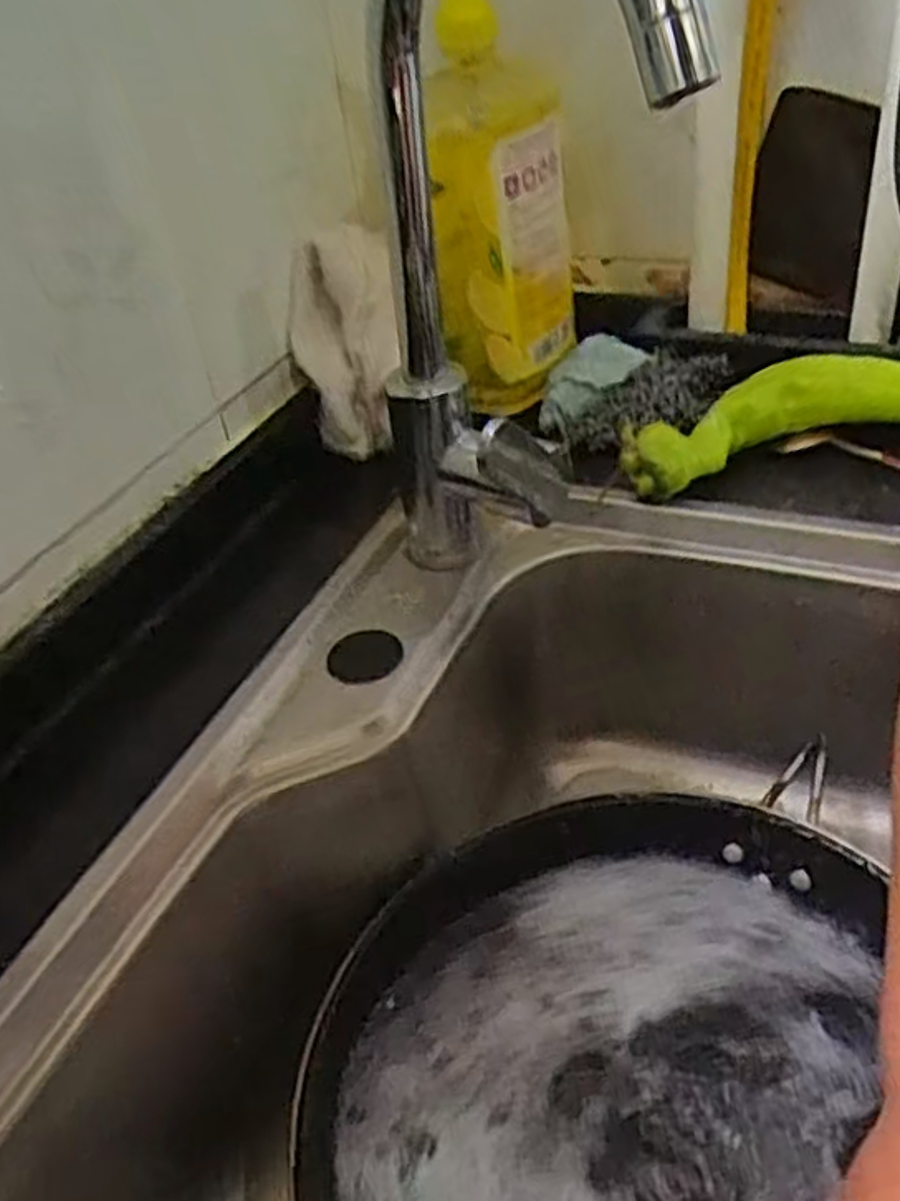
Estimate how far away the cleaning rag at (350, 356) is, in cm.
63.6
